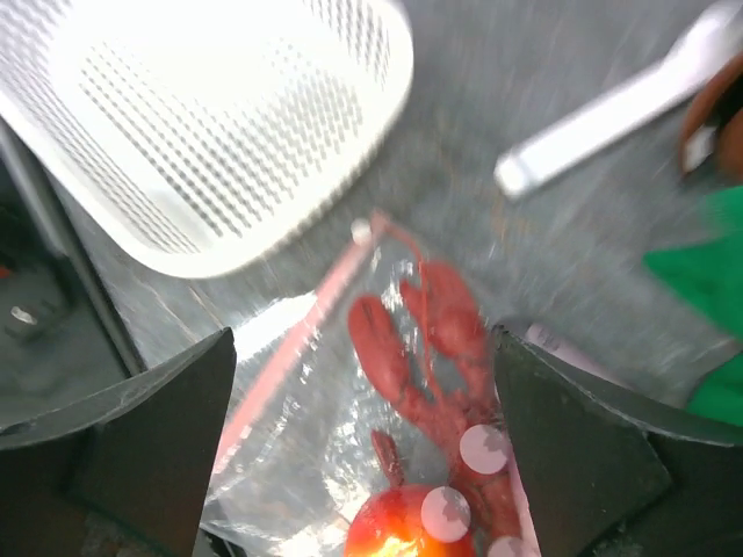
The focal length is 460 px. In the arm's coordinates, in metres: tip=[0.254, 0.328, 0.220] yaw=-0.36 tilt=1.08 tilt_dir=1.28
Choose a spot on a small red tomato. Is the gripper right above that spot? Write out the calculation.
Small red tomato: at (388, 528)
Where the gripper would land: (397, 360)
Offset right in the picture ≈ -0.002 m
Offset up in the picture ≈ -0.093 m
Picture right, in the arm's axes = (cos(yaw), sin(yaw)) = (cos(-0.36), sin(-0.36)) = (0.936, -0.352)
Picture up, in the arm's axes = (-sin(yaw), cos(yaw)) = (0.352, 0.936)
Move = offset right × picture right + offset up × picture up = -0.002 × (0.936, -0.352) + (-0.093) × (0.352, 0.936) = (-0.035, -0.086) m
New position = tip + move = (0.254, 0.328) + (-0.035, -0.086) = (0.219, 0.242) m
Length of the move = √((-0.035)² + (-0.086)²) = 0.093 m
Lined up (within 0.02 m)? 0.093 ≥ 0.02, so no
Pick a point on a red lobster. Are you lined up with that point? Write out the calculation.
Red lobster: at (442, 306)
Where the gripper would land: (397, 360)
Offset right in the picture ≈ 0.034 m
Offset up in the picture ≈ 0.038 m
Picture right, in the arm's axes = (cos(yaw), sin(yaw)) = (cos(-0.36), sin(-0.36)) = (0.936, -0.352)
Picture up, in the arm's axes = (-sin(yaw), cos(yaw)) = (0.352, 0.936)
Move = offset right × picture right + offset up × picture up = 0.034 × (0.936, -0.352) + 0.038 × (0.352, 0.936) = (0.045, 0.024) m
New position = tip + move = (0.254, 0.328) + (0.045, 0.024) = (0.299, 0.352) m
Length of the move = √(0.045² + 0.024²) = 0.051 m
Lined up (within 0.02 m)? 0.051 ≥ 0.02, so no
